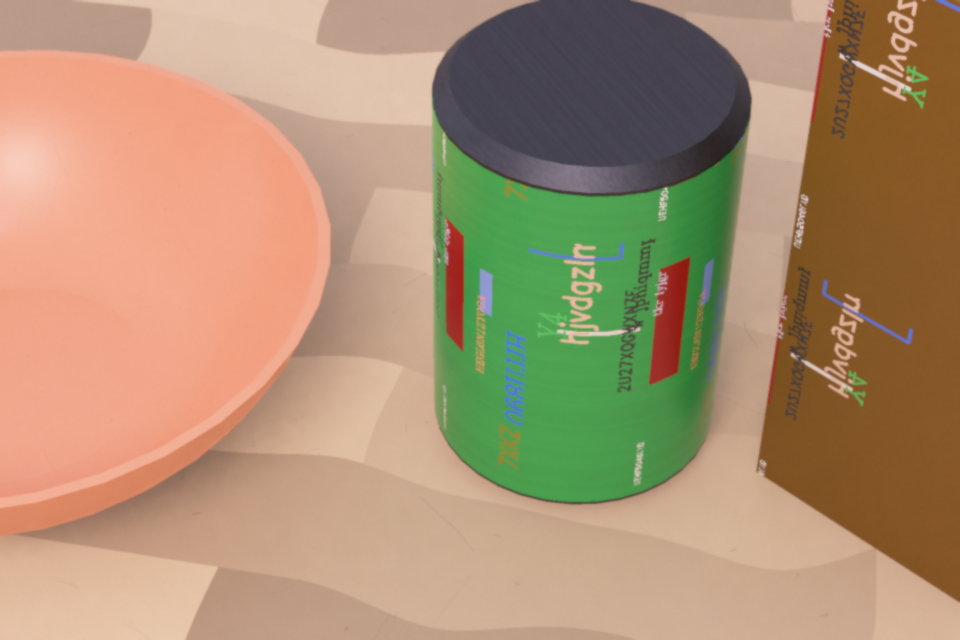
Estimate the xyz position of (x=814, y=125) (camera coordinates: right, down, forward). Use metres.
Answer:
(0.074, -0.043, 0.441)

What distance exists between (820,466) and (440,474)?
0.097 metres

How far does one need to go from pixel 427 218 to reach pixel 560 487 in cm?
12.1

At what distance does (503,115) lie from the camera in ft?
1.475

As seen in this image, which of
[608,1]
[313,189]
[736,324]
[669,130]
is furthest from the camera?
[736,324]

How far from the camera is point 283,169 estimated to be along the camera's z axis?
0.538 metres

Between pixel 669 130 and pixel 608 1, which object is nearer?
pixel 669 130

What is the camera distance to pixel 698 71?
1.517 feet

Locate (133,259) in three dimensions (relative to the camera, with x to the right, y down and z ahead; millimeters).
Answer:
(-98, -17, 566)

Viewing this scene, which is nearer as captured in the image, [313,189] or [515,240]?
[515,240]

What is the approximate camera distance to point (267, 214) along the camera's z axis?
54.3cm

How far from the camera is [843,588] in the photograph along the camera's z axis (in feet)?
1.616

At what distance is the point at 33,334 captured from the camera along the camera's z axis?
549mm

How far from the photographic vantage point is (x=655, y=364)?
18.80 inches

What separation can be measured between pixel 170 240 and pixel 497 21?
0.442ft

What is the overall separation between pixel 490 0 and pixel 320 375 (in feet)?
0.610

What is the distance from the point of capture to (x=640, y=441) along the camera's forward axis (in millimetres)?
495

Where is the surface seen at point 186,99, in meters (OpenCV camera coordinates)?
(-0.082, -0.062, 0.560)

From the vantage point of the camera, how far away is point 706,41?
1.546 ft

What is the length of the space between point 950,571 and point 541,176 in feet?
0.473

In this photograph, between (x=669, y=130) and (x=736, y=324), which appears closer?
(x=669, y=130)

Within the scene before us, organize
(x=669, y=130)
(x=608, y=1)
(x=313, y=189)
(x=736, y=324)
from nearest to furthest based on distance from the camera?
(x=669, y=130)
(x=608, y=1)
(x=313, y=189)
(x=736, y=324)
